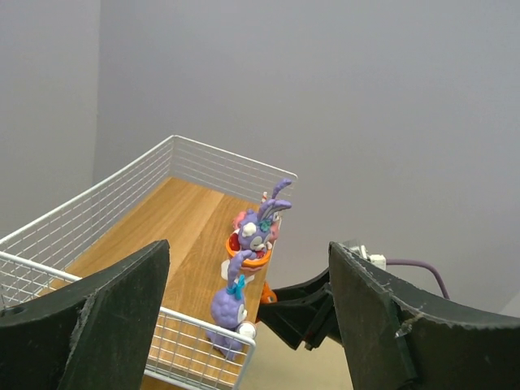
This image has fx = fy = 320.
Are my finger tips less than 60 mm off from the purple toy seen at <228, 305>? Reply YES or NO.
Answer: NO
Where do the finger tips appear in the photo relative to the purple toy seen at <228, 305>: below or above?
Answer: above
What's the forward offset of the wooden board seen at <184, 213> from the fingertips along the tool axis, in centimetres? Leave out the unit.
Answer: 19.1
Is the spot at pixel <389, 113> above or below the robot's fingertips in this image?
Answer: above
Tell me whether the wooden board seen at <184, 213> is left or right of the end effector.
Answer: left
